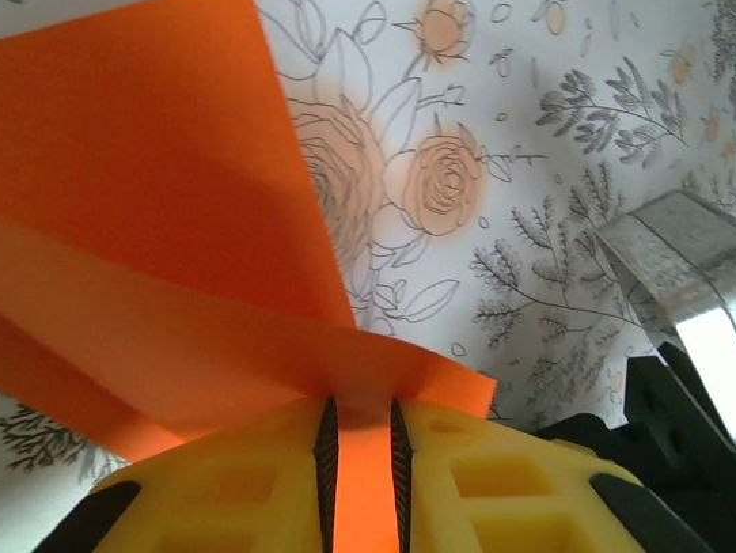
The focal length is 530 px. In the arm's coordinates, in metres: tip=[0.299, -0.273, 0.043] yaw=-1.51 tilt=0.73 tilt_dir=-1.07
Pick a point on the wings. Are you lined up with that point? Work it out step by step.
Wings: pixel (118, 213)
Going straight down, the gripper lands at: (283, 370)
Error right in the picture ≈ -0.031 m
Error up in the picture ≈ 0.038 m
Picture right, in the arm's axes = (cos(yaw), sin(yaw)) = (cos(-1.51), sin(-1.51)) = (0.061, -0.998)
Picture up, in the arm's axes = (-sin(yaw), cos(yaw)) = (0.998, 0.061)
Move = error right * picture right + error up * picture up = -0.031 * (0.061, -0.998) + 0.038 * (0.998, 0.061) = (0.036, 0.033) m
Target = tip + move = (0.299, -0.273) + (0.036, 0.033) = (0.335, -0.240) m
Length of the move = sqrt(0.036^2 + 0.033^2) = 0.049 m
Lined up (within 0.02 m)? 0.049 >= 0.02, so no
